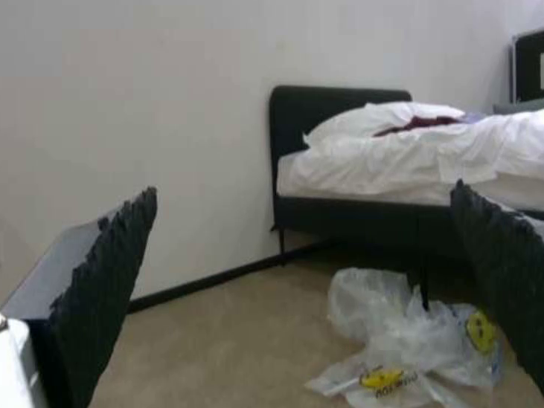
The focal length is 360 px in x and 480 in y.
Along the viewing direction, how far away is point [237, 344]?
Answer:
Around 133 cm
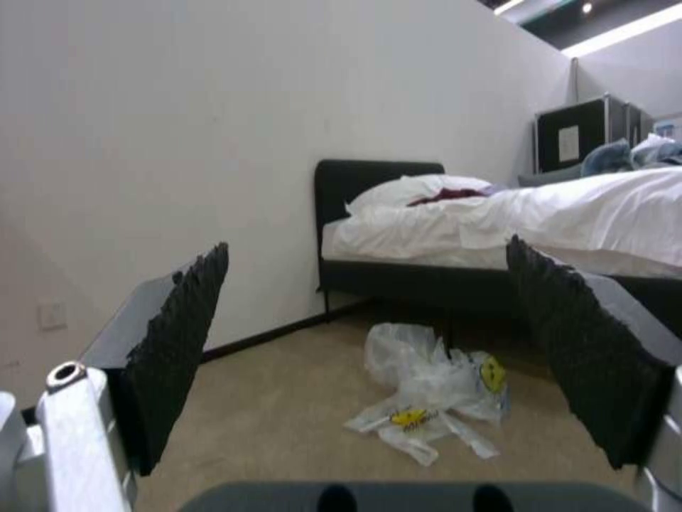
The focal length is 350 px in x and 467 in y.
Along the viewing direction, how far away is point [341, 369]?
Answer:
Around 158 cm
